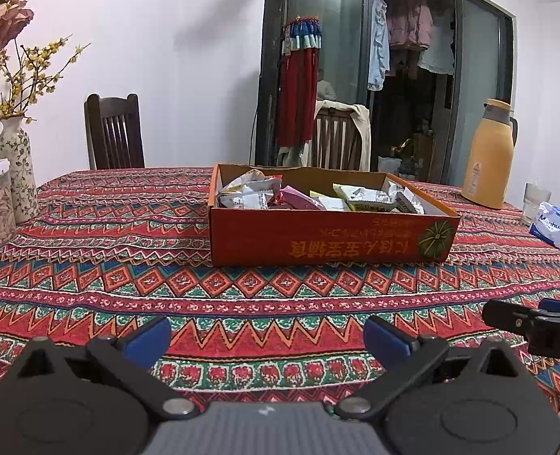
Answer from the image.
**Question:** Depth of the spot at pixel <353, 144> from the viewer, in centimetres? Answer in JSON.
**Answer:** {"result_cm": 177.2}

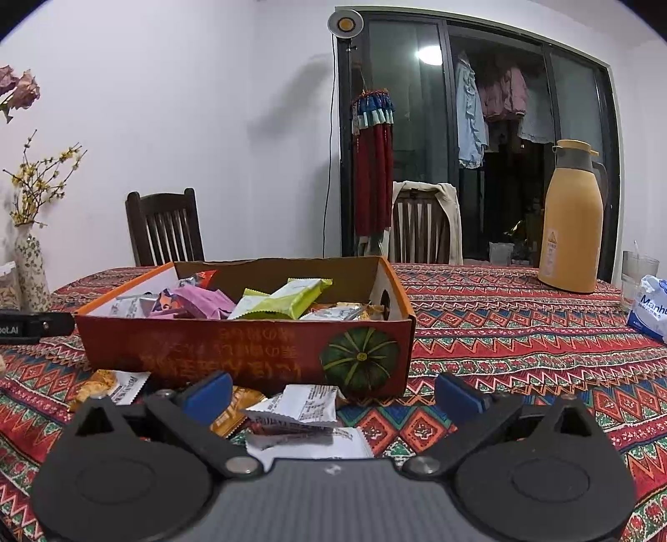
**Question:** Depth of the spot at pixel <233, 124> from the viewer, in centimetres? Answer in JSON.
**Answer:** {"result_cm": 151.8}

